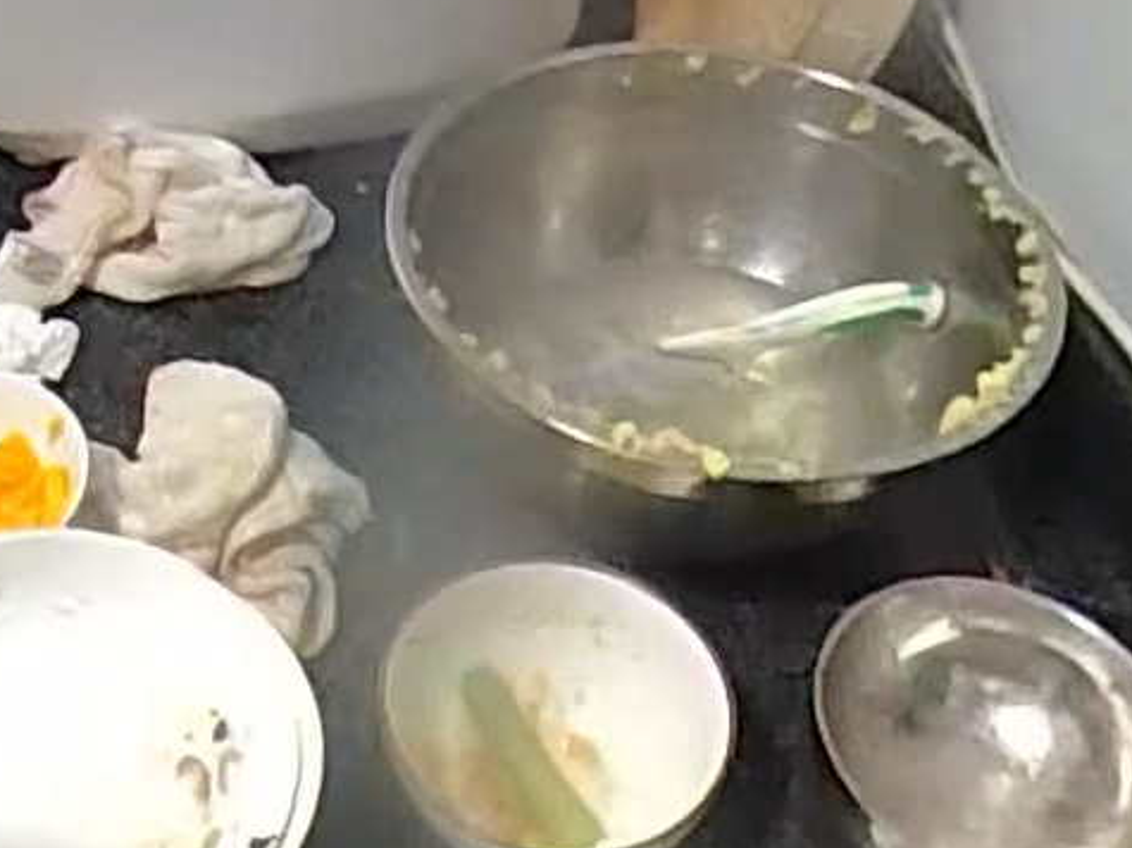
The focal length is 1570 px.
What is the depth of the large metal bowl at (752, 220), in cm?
64.3
